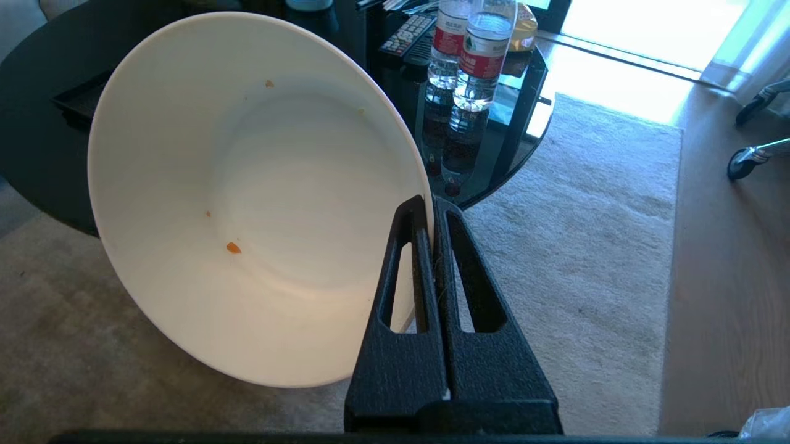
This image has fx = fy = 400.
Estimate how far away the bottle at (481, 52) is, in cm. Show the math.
Physical span: about 5.9 cm
Opposite edges: (463, 48), (503, 58)
Apparent span = sqrt((503 - 463)^2 + (58 - 48)^2) = 41 px
Depth = focal length * physical span / apparent span = 400 * 5.9 / 41 = 57.6 cm
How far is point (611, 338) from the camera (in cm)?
87.0
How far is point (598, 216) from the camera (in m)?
1.106
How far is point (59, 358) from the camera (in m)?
0.780
